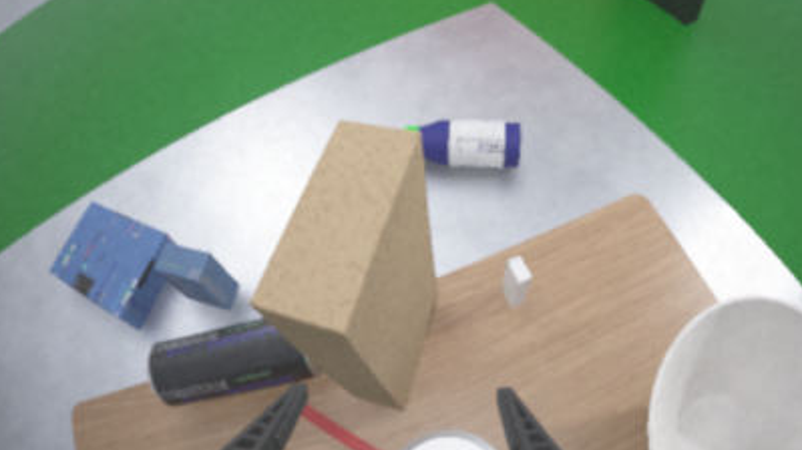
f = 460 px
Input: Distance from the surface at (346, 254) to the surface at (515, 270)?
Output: About 0.18m.
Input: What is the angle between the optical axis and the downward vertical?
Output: About 32°.
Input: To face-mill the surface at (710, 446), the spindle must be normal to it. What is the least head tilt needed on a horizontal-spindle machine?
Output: About 90°.
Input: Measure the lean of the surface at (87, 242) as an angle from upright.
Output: About 90°.
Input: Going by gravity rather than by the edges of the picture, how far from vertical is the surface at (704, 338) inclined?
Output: About 32°.
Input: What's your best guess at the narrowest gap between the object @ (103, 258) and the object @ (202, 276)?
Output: About 0.03m.
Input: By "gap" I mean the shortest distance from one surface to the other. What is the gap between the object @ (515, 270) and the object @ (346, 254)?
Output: About 0.05m.
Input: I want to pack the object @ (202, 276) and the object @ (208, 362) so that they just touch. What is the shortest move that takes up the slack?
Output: About 0.03m.
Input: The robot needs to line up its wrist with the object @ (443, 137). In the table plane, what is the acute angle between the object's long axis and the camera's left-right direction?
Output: About 7°.
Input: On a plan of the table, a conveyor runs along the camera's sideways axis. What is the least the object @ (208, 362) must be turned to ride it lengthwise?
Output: About 14°.
